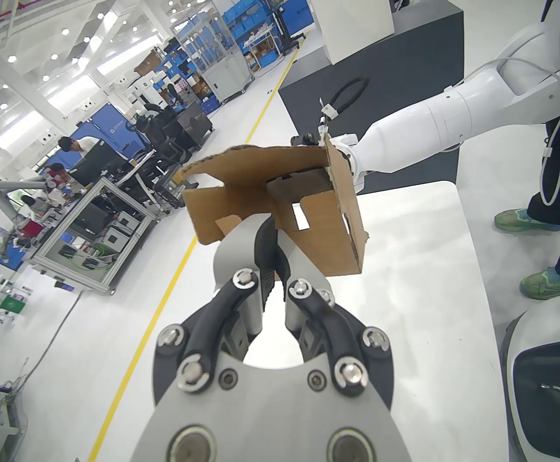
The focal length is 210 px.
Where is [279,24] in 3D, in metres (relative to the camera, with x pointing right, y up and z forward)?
(0.187, 5.814, 5.481)

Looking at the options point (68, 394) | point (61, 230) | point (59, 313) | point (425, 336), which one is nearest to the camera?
point (425, 336)

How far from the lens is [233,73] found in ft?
16.855

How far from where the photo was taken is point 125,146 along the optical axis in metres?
4.876

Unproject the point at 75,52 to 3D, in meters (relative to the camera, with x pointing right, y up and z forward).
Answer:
(-6.205, 5.678, 5.747)

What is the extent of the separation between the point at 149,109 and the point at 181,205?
7.343 ft

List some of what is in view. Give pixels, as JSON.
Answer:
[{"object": "carton", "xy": [271, 175]}]

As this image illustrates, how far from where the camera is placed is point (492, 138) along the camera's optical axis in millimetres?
1248

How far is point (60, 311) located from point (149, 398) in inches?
120.47

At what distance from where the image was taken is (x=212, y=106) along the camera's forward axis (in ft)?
19.434

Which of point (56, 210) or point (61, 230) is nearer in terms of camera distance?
point (61, 230)

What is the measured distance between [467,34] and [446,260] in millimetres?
3351

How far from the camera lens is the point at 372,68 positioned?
2.619 ft

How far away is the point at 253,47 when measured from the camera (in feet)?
18.872

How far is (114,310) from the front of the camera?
7.504 ft

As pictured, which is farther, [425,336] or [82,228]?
[82,228]

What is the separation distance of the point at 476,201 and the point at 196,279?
208.7 centimetres

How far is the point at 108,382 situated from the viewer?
1694mm
